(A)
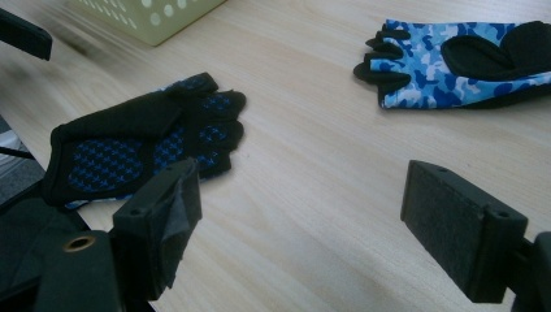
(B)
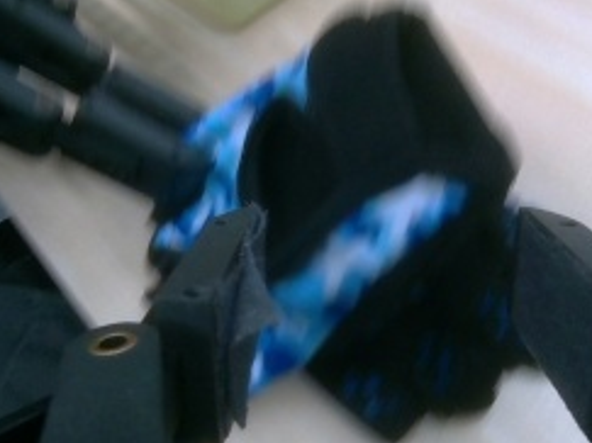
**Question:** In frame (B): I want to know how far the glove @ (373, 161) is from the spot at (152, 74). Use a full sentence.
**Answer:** Going straight from the glove @ (373, 161) to the spot at (152, 74) covers 14.7 cm.

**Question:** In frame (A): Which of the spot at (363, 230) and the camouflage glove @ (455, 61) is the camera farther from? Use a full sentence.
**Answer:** Between the spot at (363, 230) and the camouflage glove @ (455, 61), the object deeper in the scene is the camouflage glove @ (455, 61).

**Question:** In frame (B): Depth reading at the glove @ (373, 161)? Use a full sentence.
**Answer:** The range from the camera to the glove @ (373, 161) is 14.0 cm.

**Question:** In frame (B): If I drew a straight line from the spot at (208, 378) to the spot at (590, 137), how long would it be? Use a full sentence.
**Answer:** Measured point to point, the spot at (208, 378) and the spot at (590, 137) are 17.6 cm apart.

